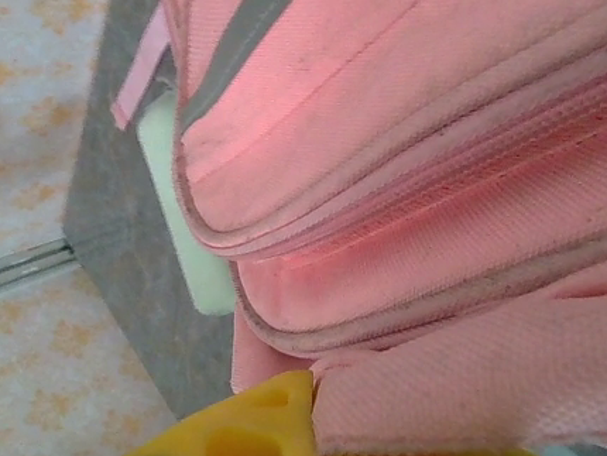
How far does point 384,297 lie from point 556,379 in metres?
0.06

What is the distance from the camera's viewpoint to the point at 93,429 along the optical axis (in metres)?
0.73

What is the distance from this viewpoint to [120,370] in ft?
2.55

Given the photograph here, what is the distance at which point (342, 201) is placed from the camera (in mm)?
124

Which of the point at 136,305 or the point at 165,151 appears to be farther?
the point at 136,305

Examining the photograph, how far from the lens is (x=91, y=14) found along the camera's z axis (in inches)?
19.58

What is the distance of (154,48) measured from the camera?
454 mm

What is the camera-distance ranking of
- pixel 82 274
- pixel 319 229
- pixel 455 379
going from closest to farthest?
1. pixel 455 379
2. pixel 319 229
3. pixel 82 274

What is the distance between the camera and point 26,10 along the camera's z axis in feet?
1.50

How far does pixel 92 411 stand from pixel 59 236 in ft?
0.80

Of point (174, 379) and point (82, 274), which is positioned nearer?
point (174, 379)

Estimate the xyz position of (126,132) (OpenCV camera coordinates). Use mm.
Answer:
(-172, -94, 540)

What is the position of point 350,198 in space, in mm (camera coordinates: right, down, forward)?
(11, -7, 123)

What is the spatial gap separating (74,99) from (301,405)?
1.885 ft

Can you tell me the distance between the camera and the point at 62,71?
0.54 m

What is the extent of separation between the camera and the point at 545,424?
0.06m

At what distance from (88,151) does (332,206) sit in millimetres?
555

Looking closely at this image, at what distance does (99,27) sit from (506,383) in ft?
1.77

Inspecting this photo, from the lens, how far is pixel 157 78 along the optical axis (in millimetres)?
471

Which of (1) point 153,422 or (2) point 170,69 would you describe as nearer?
(2) point 170,69

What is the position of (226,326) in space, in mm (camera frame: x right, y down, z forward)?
(-71, 91, 522)

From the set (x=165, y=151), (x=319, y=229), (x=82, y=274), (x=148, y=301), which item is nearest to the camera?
(x=319, y=229)

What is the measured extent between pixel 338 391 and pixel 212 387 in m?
0.54
